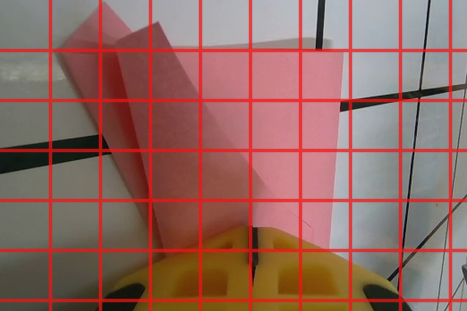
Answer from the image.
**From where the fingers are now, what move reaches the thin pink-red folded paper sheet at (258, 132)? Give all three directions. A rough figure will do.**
My fingers reach the thin pink-red folded paper sheet at (258, 132) once I move 0 cm to the right, 3 cm up and 1 cm forward.

